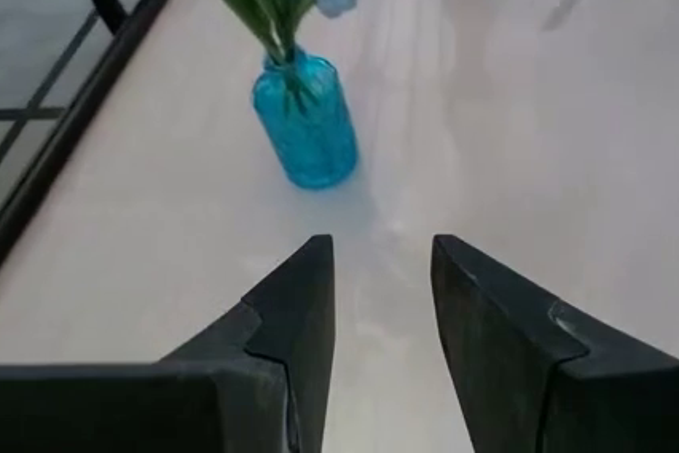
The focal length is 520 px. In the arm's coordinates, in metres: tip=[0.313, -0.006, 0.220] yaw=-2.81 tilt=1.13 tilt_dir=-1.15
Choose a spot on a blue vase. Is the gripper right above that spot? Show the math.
Blue vase: at (306, 123)
Going straight down, the gripper lands: below the image
Gap right in the image ≈ -0.057 m
Gap up in the image ≈ 0.214 m
Image right, in the arm's axes = (cos(yaw), sin(yaw)) = (cos(-2.81), sin(-2.81)) = (-0.946, -0.326)
Image up, in the arm's axes = (-sin(yaw), cos(yaw)) = (0.326, -0.946)
Move = gap right × image right + gap up × image up = -0.057 × (-0.946, -0.326) + 0.214 × (0.326, -0.946) = (0.124, -0.184) m
New position = tip + move = (0.313, -0.006) + (0.124, -0.184) = (0.437, -0.190) m
Distance to move = √(0.124² + (-0.184)²) = 0.222 m
Lined up (within 0.02 m)? 0.222 ≥ 0.02, so no
